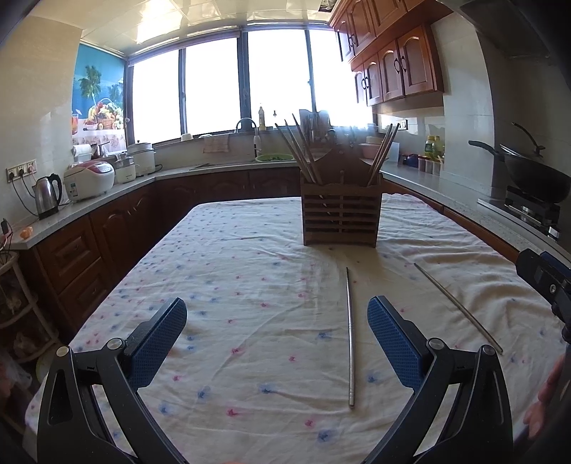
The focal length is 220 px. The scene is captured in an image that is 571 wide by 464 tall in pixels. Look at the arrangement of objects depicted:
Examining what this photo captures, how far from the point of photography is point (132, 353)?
56 millimetres

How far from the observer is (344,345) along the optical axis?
0.639 feet

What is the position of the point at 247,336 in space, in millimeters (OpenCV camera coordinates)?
(-29, 108, 217)

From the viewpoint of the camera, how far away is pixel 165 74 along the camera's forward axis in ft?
5.472

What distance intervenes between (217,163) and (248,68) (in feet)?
3.392

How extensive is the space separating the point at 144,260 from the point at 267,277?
9.89 inches

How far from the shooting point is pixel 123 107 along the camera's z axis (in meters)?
1.672

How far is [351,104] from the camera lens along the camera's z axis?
176.1cm

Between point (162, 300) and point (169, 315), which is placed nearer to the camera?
point (169, 315)

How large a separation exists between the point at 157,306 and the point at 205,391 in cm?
15.1

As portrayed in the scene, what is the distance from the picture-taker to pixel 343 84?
175.9 cm

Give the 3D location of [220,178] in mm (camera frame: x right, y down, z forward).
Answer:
(-367, -379, 1425)

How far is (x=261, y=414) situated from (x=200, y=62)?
2.561 meters

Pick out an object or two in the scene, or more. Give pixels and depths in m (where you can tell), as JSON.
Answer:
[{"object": "holder", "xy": [341, 218], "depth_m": 0.378}, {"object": "window", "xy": [254, 79]}]

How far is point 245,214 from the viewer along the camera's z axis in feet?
1.955

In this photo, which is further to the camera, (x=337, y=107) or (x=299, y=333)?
(x=337, y=107)

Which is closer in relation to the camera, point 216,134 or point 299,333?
point 299,333

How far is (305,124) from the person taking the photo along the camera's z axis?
1619 mm
